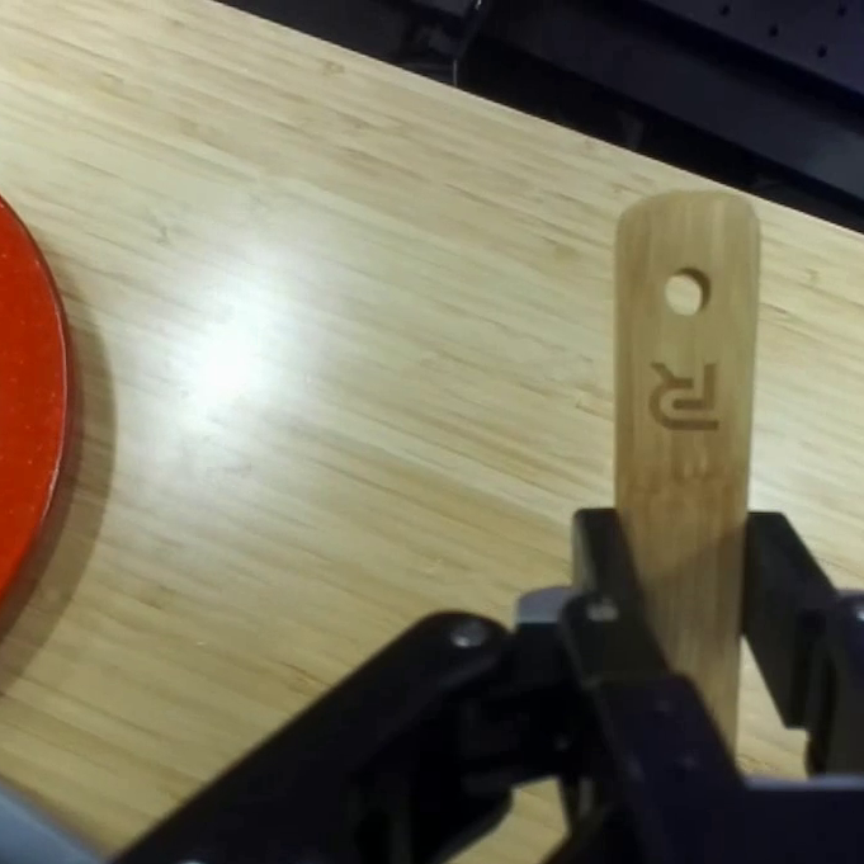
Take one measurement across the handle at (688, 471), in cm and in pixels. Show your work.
Actual size ≈ 2.3 cm
Edges: (614, 471), (749, 472)
Size in the image = √((749 - 614)² + (472 - 471)²) = 135 px
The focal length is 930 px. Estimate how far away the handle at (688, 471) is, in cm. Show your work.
Distance from the camera = focal length × actual size / size in the image = 930 × 2.3 / 135 = 15.8 cm
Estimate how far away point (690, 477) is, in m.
0.158
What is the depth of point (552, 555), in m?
0.337
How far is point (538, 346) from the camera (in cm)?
35.8
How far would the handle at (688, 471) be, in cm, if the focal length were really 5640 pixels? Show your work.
Distance from the camera = focal length × actual size / size in the image = 5640 × 2.3 / 135 = 96.1 cm
